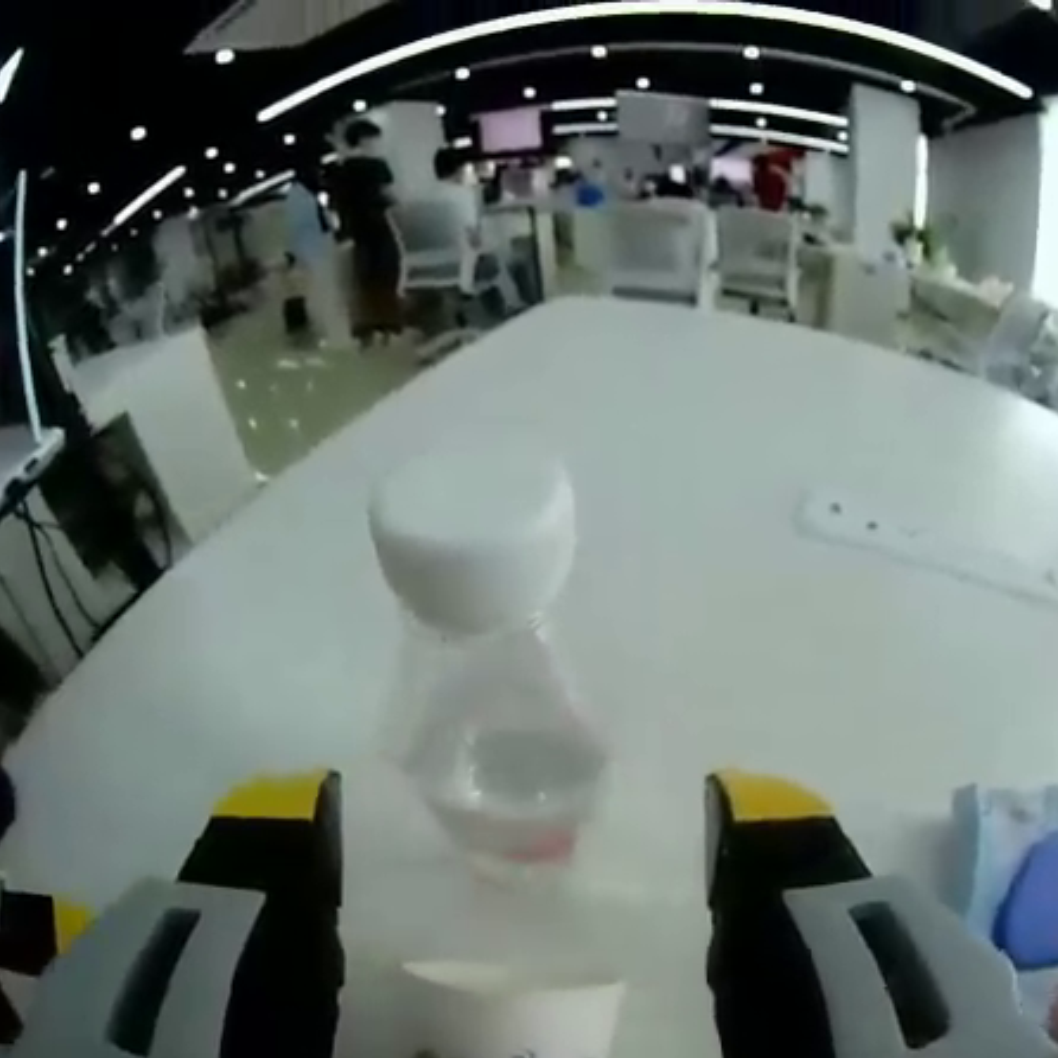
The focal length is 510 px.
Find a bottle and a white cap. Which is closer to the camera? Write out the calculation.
Bottle: pixel (489, 734), depth ≈ 9.8 cm
White cap: pixel (473, 523), depth ≈ 7.0 cm
Compare the depths: 7.0 < 9.8
Answer: white cap
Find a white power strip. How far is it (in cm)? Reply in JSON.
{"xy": [843, 520], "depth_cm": 32.7}
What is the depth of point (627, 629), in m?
0.276
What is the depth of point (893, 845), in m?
0.156
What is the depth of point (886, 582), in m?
0.276
